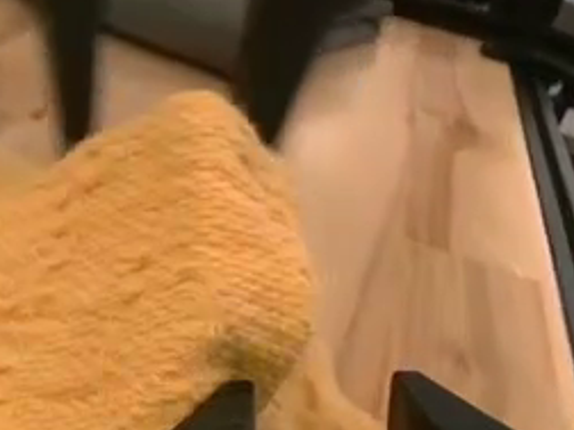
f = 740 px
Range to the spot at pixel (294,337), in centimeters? approximately 11.2 centimeters
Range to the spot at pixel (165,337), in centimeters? approximately 11.8 centimeters
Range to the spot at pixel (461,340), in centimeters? approximately 21.6 centimeters
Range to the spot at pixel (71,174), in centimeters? approximately 15.0 centimeters
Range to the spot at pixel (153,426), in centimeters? approximately 11.2 centimeters
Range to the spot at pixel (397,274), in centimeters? approximately 23.8 centimeters
